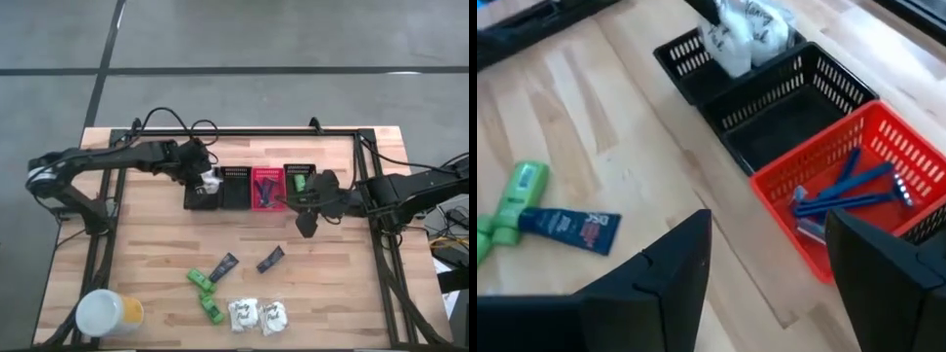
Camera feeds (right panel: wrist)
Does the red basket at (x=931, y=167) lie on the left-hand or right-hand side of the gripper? right
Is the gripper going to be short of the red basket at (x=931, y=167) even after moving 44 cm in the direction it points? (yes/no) no
